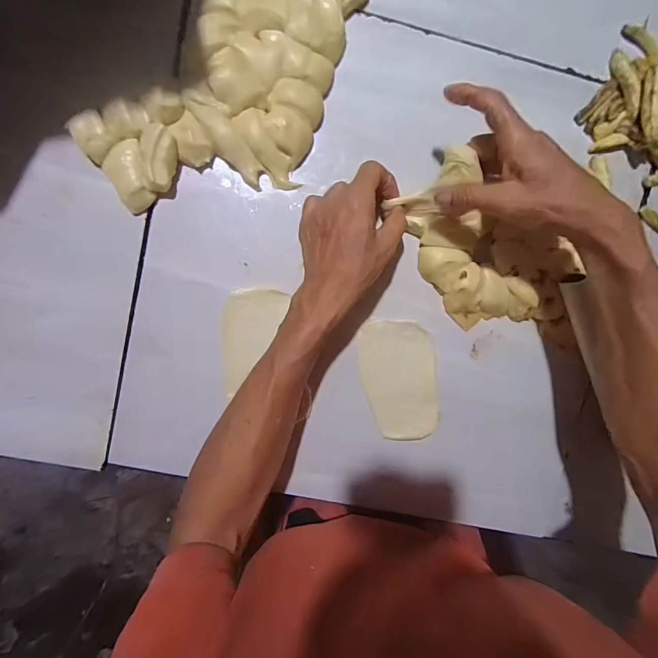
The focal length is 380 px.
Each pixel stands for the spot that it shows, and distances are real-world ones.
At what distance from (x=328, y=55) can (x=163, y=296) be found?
28.6 cm

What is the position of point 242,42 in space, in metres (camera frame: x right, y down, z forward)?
(-0.079, -0.262, 0.346)

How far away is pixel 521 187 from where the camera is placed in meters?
0.291

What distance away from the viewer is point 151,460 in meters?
0.425

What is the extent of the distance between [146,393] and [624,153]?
56.8cm

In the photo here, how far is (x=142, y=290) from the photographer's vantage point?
1.266ft

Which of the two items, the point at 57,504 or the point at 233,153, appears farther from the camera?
the point at 57,504

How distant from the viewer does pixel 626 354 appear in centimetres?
29.0

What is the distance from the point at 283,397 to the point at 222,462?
2.78 inches

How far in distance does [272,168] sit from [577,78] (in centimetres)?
32.2

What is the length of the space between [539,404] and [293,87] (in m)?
0.416

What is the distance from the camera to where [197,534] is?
28.8 cm

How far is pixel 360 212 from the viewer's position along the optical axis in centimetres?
31.0

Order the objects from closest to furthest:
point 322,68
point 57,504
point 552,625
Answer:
1. point 552,625
2. point 322,68
3. point 57,504

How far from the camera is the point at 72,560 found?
2.308 feet

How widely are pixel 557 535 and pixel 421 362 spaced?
0.267 metres

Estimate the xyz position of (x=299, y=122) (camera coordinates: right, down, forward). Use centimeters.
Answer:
(-2.7, -19.5, 35.7)

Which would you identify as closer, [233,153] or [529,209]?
[529,209]

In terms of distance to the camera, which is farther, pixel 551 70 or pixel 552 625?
pixel 551 70

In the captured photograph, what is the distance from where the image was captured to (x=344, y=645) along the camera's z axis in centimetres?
26.7

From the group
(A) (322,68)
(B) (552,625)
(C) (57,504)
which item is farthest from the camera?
(C) (57,504)

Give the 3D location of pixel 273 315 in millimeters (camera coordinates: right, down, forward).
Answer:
(-57, -14, 391)

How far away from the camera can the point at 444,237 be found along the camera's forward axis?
0.383 meters
